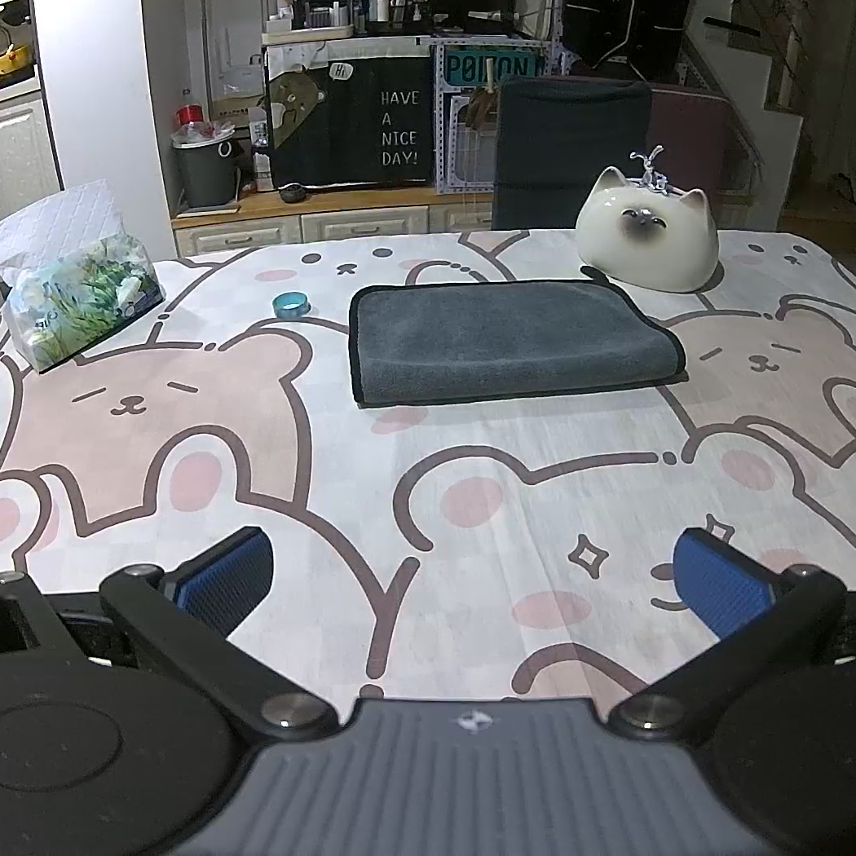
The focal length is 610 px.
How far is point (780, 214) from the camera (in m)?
2.516
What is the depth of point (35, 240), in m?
0.512
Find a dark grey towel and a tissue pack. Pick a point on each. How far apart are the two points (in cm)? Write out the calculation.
Dark grey towel: at (458, 342), depth ≈ 56.9 cm
Tissue pack: at (77, 298), depth ≈ 54.6 cm
Offset across the image ≈ 41.2 cm
Depth offset = 56.9 - 54.6 = 2.3 cm
Straight-line distance = sqrt(offset across the image^2 + depth offset^2) = sqrt(41.2^2 + 2.3^2) = 41.3 cm
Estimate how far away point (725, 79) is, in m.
2.061
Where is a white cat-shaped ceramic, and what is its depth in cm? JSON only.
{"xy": [639, 231], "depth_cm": 66.0}
